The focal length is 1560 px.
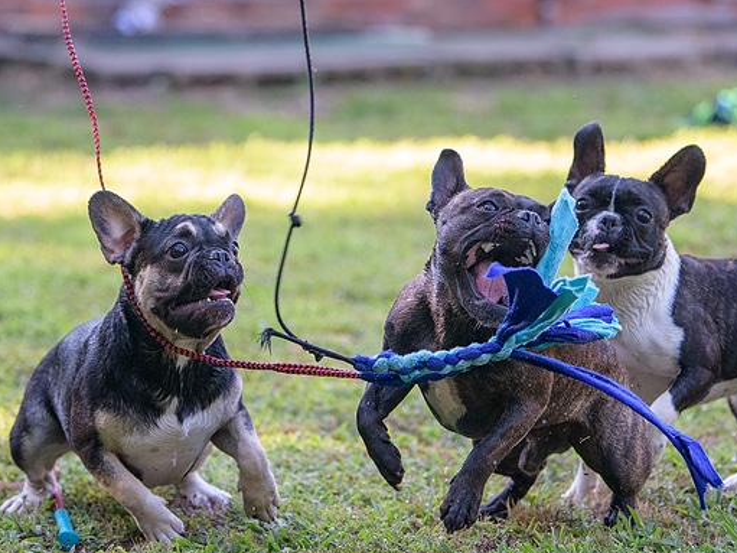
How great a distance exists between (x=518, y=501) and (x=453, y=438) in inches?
40.3

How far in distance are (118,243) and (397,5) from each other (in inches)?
505

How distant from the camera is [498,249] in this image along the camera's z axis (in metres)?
4.77

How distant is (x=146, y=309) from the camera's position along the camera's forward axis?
511 cm

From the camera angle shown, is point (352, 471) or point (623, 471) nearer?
point (623, 471)

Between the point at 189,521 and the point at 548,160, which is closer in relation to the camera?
the point at 189,521

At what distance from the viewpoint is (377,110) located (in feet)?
48.5

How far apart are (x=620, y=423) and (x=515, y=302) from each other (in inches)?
34.5

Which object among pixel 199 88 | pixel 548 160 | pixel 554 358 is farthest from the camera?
pixel 199 88

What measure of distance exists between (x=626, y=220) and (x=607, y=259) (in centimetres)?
15

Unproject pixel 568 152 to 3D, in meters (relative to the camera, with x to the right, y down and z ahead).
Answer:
(1.65, -1.02, 12.83)

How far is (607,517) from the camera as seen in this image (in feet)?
17.7

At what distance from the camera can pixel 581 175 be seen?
18.9ft

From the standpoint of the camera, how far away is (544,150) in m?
12.8

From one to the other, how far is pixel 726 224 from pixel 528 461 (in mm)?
5119

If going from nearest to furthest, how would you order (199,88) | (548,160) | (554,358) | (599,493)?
(554,358), (599,493), (548,160), (199,88)

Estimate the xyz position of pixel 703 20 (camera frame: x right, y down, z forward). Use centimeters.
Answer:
(373, -285, 1732)

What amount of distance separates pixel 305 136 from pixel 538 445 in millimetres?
8668

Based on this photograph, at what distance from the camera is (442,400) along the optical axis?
5.03 meters

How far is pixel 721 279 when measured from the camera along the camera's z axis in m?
5.70

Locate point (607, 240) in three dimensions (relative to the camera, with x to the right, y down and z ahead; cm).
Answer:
(84, -13, 542)

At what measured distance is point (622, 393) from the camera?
484 cm
